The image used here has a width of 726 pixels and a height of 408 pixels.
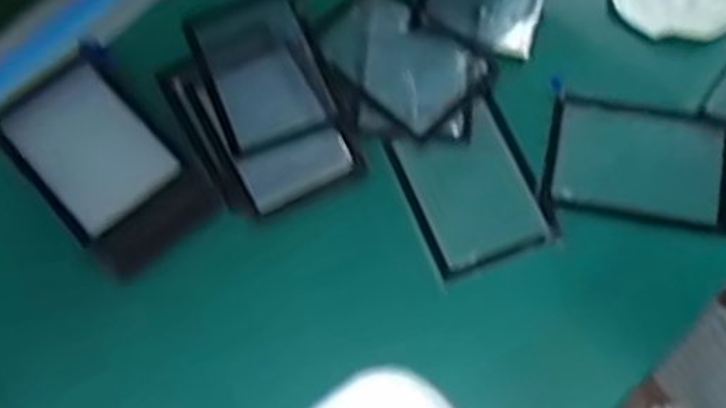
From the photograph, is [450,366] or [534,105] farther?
[534,105]

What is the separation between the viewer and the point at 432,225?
426 millimetres

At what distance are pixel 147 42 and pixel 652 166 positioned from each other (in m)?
0.243

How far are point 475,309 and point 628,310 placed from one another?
0.215 feet

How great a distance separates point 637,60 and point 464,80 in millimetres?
82

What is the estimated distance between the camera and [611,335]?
1.323ft

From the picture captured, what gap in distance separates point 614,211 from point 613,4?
0.109 m

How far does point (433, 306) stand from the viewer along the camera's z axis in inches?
16.14

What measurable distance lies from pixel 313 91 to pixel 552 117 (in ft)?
0.369

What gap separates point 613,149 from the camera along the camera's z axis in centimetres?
43.5

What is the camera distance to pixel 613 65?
453 mm

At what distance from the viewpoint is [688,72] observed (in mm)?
449

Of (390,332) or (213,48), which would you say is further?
(213,48)

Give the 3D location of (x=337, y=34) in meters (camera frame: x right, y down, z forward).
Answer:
(-0.013, -0.082, 0.464)

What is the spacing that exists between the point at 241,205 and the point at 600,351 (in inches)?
6.67

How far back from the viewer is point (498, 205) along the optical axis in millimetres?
428

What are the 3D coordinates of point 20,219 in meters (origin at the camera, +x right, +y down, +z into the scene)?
(-0.154, 0.007, 0.426)

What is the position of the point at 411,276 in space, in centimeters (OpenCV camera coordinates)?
(2.1, 3.2, 41.6)

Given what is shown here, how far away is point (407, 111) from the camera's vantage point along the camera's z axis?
44.5 cm

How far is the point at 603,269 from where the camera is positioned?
414 millimetres

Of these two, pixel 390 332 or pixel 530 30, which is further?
pixel 530 30
